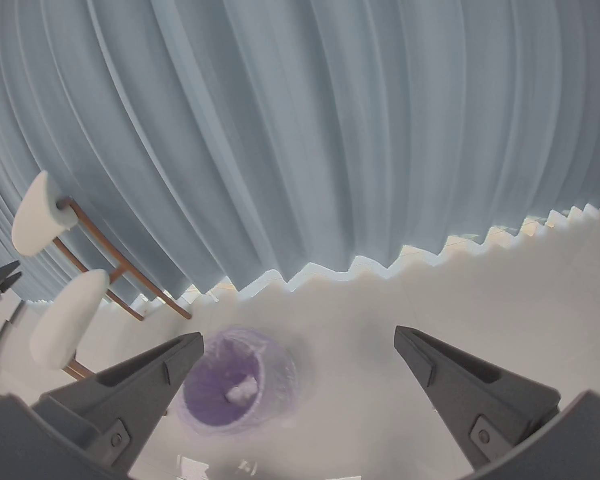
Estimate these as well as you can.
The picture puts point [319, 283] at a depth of 81.8 centimetres.
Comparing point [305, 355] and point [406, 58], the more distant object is point [305, 355].
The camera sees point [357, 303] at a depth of 69.9 centimetres.
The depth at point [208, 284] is 89.9 centimetres.
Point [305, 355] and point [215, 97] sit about 76.0 centimetres from each other.
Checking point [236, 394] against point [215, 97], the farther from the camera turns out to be point [236, 394].
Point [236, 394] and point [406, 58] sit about 96.2 centimetres from each other.
